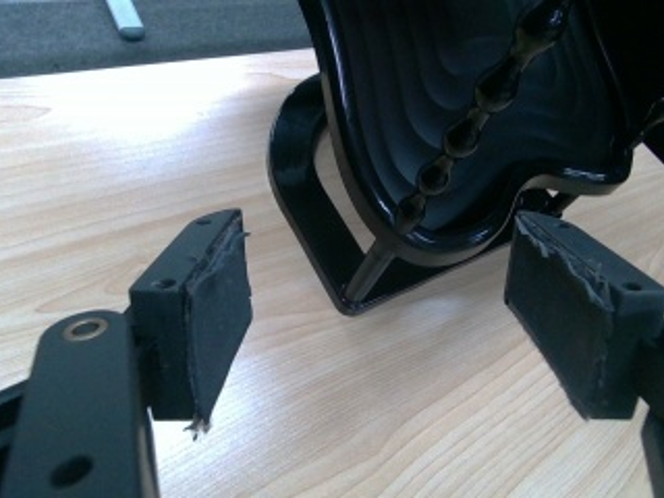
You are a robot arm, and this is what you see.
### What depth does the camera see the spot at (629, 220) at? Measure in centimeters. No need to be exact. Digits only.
49

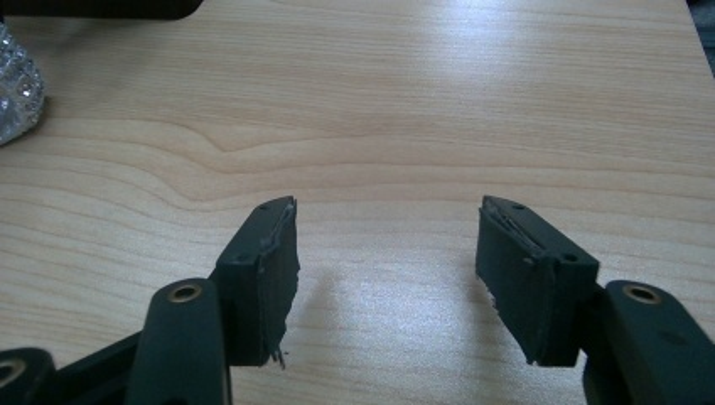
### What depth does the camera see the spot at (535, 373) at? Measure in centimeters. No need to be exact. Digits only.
10

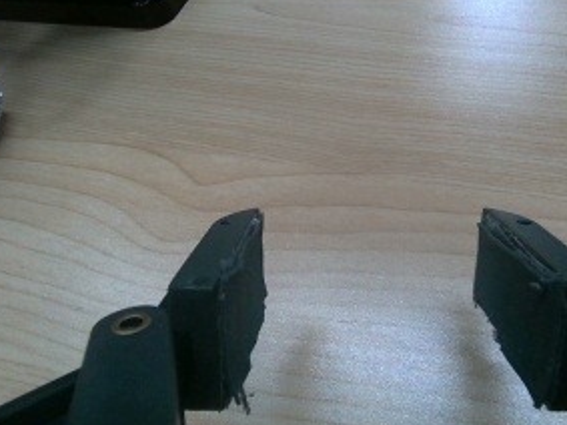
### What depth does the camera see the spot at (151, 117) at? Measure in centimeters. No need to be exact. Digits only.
20

